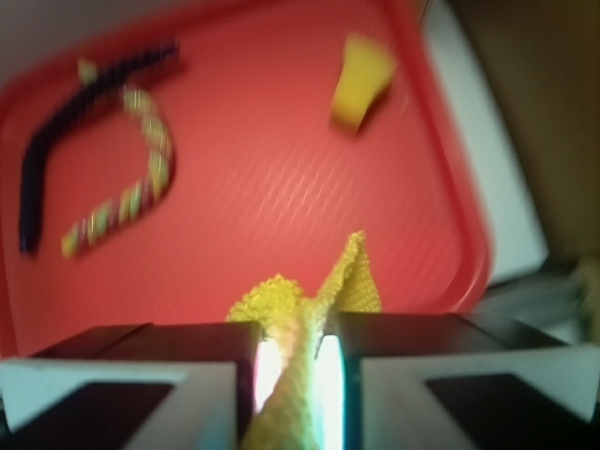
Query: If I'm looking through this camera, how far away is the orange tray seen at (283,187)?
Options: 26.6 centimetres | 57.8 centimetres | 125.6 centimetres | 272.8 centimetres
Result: 26.6 centimetres
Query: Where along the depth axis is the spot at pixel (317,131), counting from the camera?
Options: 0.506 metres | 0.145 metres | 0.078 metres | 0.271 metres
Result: 0.271 metres
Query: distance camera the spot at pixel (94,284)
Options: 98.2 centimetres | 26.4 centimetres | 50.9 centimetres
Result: 26.4 centimetres
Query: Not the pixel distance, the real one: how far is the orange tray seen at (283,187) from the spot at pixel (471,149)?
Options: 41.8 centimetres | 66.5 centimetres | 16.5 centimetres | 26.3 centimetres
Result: 16.5 centimetres
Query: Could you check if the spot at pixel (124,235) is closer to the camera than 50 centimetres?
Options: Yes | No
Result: Yes
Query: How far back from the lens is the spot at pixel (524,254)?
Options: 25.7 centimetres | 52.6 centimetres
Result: 25.7 centimetres
